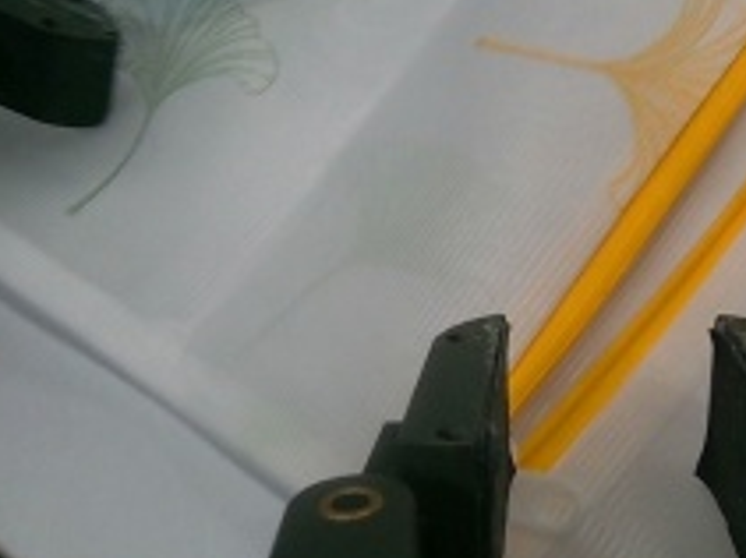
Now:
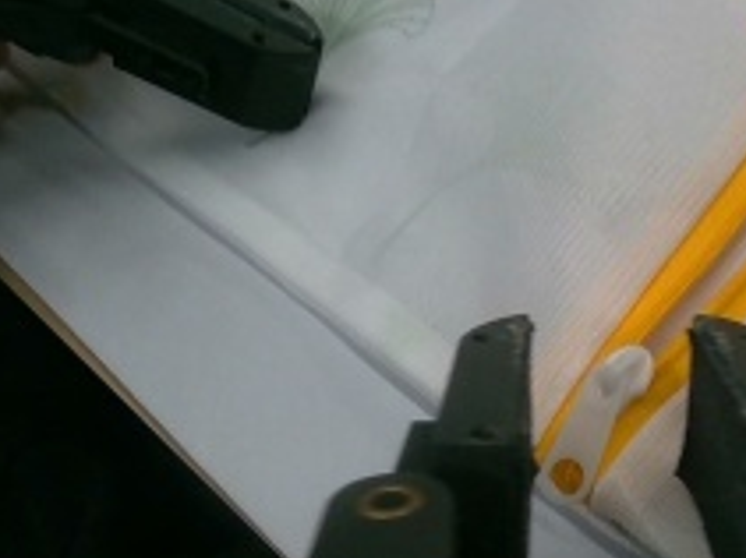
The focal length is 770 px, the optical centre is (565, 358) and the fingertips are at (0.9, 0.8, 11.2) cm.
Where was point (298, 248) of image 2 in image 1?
[142, 335]
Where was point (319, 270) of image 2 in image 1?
[170, 361]
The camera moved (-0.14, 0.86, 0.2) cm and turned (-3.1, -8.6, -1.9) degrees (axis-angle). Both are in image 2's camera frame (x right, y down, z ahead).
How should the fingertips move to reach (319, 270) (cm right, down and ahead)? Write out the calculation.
Match in image 1: (170, 361)
Lens distortion: small
Corrected for the turn = (170, 361) rotated by (3.1, 8.6, 1.9) degrees = (307, 310)
Parallax in y = 310 − 270 = 40 px
Pixels from centre = 310 − 358 = -48 px
Depth = (focal length × move down − pixels from centre × move ahead) ÷ parallax = (770 × 0.86 − (-48) × 0.2) ÷ 40 = (662.2 − (-9.6)) ÷ 40 = 671.8 ÷ 40 = 16.8 cm
Right of the camera = (x − centre x) × depth ÷ focal length = (319 − 565) × 16.8 ÷ 770 = -5.4 cm
Down from the camera = (y − centre y) × depth ÷ focal length = (270 − 358) × 16.8 ÷ 770 = -1.9 cm
Offset = (right, down, depth) − fingertips = (-5.4, -1.9, 16.8) − (0.9, 0.8, 11.2) = (-6.3, -2.7, 5.6) cm
Would the fingertips close on that exact spot? no
